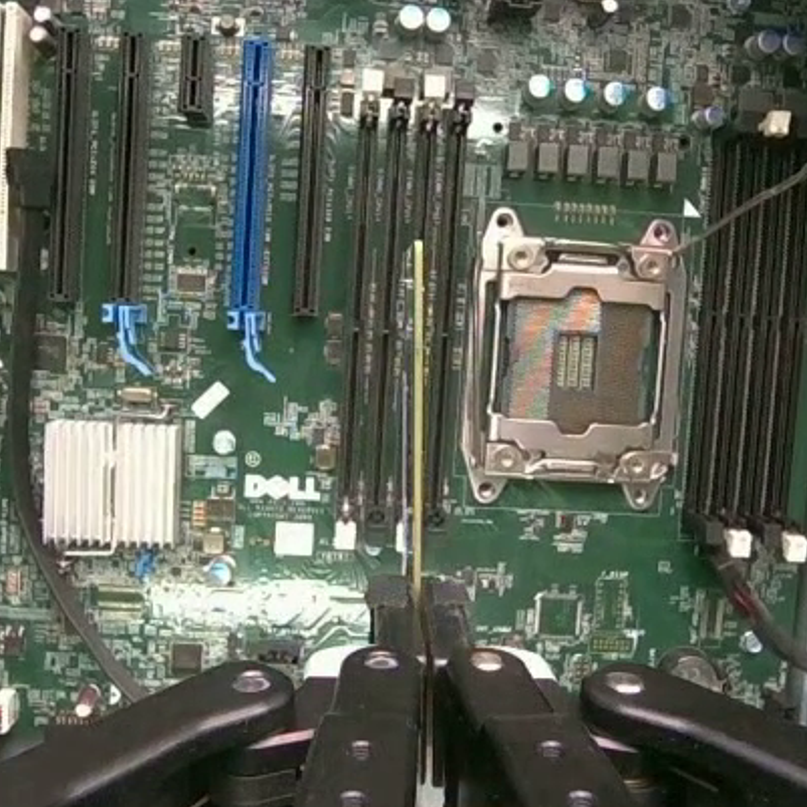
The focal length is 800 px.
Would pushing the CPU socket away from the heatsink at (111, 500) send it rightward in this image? yes
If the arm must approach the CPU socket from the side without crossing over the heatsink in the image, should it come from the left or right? right
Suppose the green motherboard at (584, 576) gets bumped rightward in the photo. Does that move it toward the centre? no
